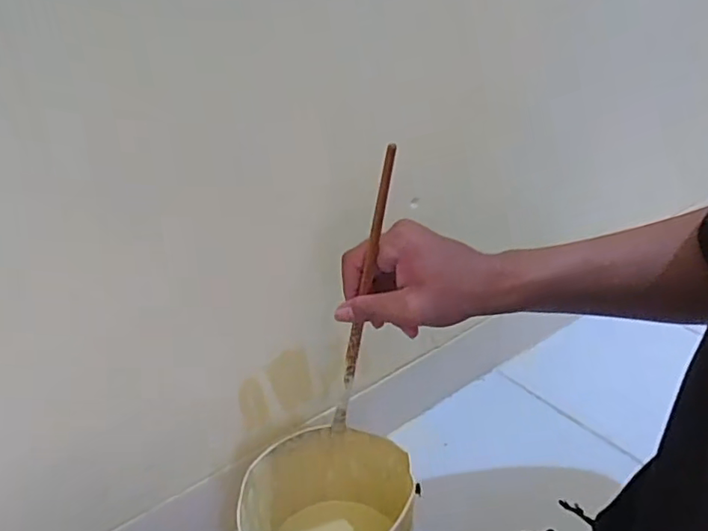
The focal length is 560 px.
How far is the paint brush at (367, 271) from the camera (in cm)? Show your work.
Edge pixels: (393, 143), (337, 432)
True size parallel to the image plane ≈ 23.7 cm
Size in the image = √((393 - 337)² + (432 - 143)²) = 294 px
Distance from the camera = focal length · true size / size in the image = 560 · 23.7 / 294 = 45.1 cm
